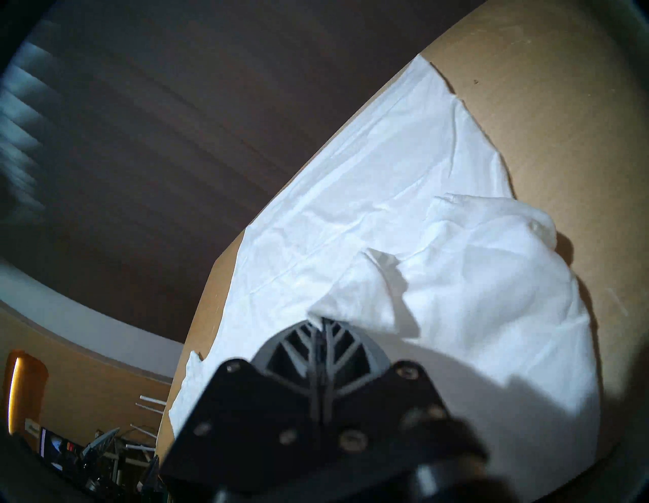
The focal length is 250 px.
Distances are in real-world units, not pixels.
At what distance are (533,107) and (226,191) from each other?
128.7cm

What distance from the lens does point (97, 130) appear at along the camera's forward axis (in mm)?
978

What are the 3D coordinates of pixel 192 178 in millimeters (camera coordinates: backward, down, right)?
(-1192, -356, -645)

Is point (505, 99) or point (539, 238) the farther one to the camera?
point (505, 99)

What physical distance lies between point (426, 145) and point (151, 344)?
1.663 metres

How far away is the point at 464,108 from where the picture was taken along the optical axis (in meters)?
0.201

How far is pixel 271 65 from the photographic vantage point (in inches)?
30.64

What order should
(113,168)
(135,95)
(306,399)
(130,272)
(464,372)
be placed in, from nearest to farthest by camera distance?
(306,399) < (464,372) < (135,95) < (113,168) < (130,272)

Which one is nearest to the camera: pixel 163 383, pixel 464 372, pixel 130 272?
pixel 464 372

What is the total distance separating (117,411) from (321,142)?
6.666 ft

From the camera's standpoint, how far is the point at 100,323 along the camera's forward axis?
1.146 metres

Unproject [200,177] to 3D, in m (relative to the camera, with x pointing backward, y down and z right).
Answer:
(-1.184, -0.361, -0.600)

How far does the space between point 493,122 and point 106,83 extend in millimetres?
1357

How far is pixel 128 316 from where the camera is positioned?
194.1 cm

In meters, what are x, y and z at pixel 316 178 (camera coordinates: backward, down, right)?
(-0.403, -0.117, -0.008)

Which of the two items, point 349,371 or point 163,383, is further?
point 163,383

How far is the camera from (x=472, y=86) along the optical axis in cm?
20.9

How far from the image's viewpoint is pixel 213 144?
104.1 cm

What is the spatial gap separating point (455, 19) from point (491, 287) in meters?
0.941

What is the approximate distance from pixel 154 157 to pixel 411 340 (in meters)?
1.389

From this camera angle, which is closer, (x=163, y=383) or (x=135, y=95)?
(x=135, y=95)

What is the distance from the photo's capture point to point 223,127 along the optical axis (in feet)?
3.211

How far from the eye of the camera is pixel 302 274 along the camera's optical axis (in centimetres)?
29.7
